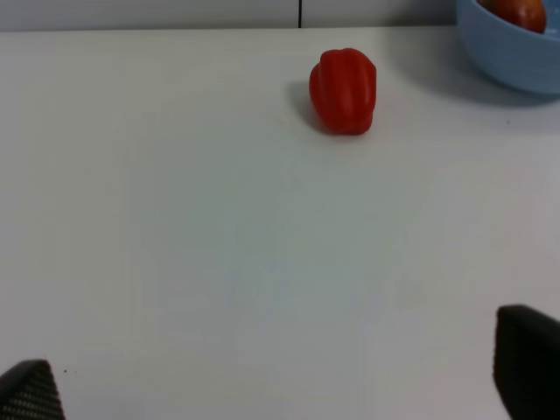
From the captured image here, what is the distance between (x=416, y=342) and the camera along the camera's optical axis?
402mm

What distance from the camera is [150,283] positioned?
17.18 inches

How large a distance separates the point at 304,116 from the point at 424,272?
22.0 cm

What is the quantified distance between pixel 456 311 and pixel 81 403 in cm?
28.4

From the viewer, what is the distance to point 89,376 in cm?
38.6

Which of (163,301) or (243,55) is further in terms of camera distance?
(243,55)

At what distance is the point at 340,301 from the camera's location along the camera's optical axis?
0.424 m

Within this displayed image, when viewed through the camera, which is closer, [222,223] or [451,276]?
[451,276]

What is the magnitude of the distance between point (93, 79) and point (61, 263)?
0.255m

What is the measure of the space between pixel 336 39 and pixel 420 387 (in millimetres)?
436

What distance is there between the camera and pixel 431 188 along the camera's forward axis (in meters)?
0.503

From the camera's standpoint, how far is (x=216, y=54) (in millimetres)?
644

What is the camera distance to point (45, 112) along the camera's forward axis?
1.894 ft

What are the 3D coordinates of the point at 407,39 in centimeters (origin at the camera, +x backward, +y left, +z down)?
(-65.8, -15.7, -20.6)

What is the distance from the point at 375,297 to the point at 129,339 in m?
0.194

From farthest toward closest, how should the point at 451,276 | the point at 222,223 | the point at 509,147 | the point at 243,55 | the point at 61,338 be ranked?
the point at 243,55 > the point at 509,147 > the point at 222,223 > the point at 451,276 > the point at 61,338

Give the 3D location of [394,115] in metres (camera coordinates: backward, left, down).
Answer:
(-0.570, -0.123, -0.098)

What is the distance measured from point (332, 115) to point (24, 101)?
13.36 inches

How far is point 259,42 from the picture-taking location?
65.8cm

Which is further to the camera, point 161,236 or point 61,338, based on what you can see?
point 161,236

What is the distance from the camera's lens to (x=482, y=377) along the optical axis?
384mm

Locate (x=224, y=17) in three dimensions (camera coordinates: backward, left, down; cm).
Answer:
(-65.8, 6.7, -23.3)

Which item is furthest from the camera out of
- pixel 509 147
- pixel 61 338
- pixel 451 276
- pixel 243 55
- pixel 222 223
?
pixel 243 55
